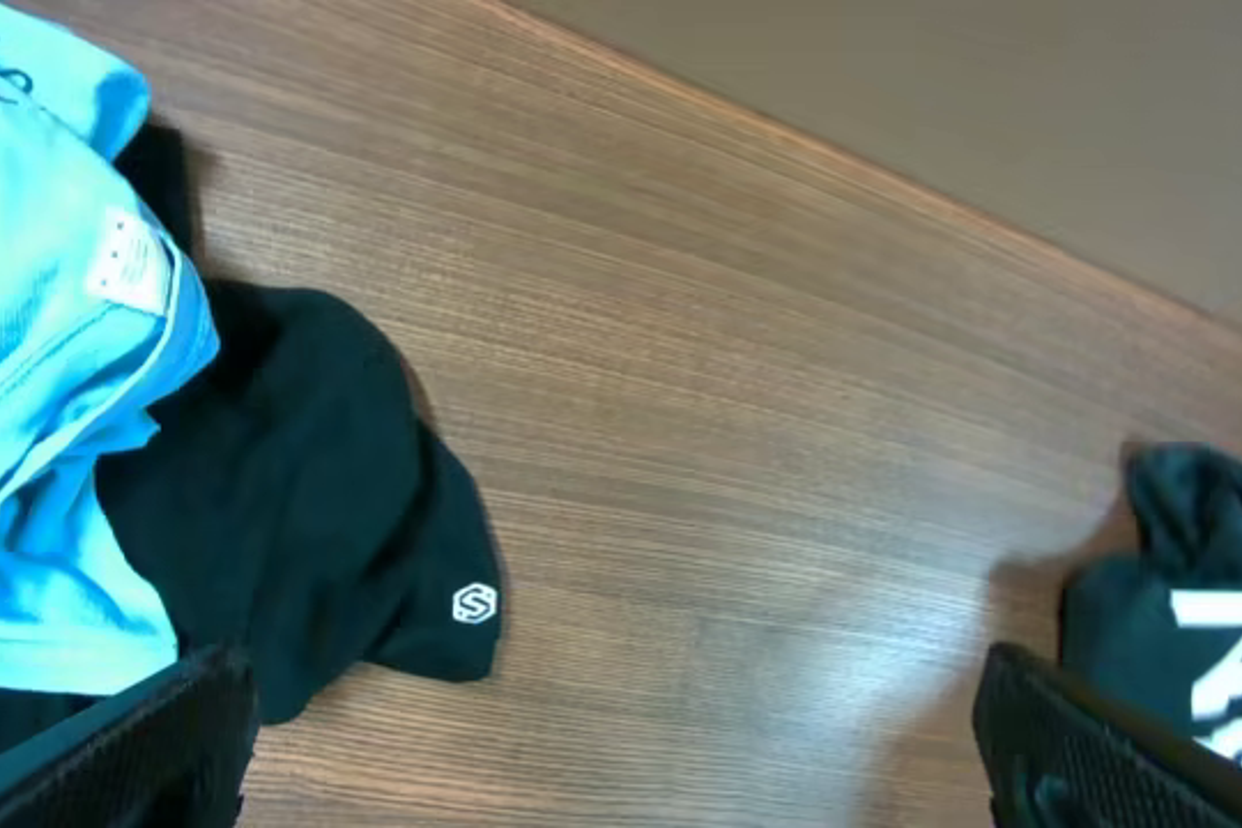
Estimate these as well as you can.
Would turning the camera right reduce the error in centring the fabric located at (47,309)?
A: no B: yes

A

Scanning this image right to left, as in Arabic, would you reach the fabric located at (47,309) after or before the centre?
A: before B: after

B

